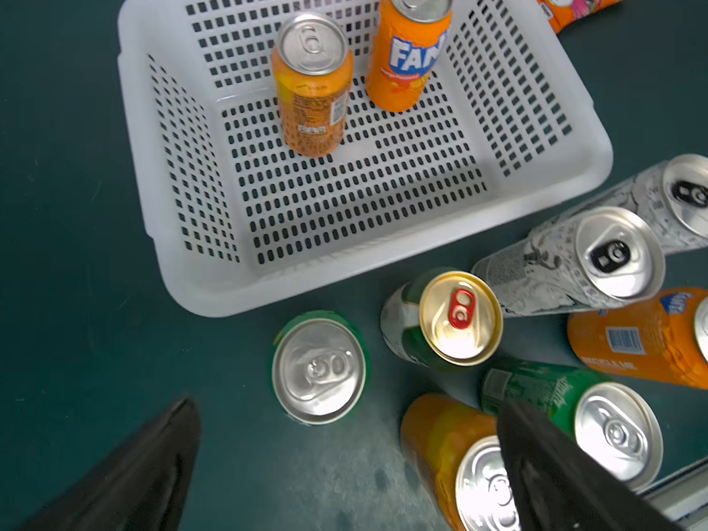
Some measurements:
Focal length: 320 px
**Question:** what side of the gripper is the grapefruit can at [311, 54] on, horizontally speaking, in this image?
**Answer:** left

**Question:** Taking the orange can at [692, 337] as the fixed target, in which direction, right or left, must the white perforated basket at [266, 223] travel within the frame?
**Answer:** right

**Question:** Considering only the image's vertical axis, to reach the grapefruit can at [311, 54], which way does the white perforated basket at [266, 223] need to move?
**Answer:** up

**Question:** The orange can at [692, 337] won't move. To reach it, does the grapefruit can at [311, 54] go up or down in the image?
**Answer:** down

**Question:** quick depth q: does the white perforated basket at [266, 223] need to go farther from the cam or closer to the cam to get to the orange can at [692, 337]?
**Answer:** closer

